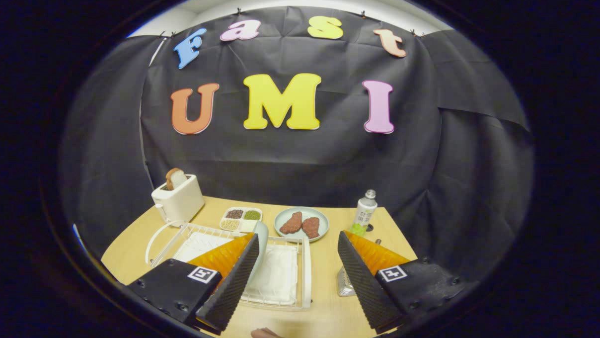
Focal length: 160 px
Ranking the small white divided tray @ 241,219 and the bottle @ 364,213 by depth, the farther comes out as the small white divided tray.
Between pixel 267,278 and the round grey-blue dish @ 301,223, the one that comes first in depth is pixel 267,278.
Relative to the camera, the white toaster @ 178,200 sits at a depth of 0.43 meters.
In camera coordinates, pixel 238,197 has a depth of 0.79 meters.
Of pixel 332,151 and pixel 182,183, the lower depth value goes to pixel 182,183.
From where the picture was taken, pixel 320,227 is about 0.53 meters away.
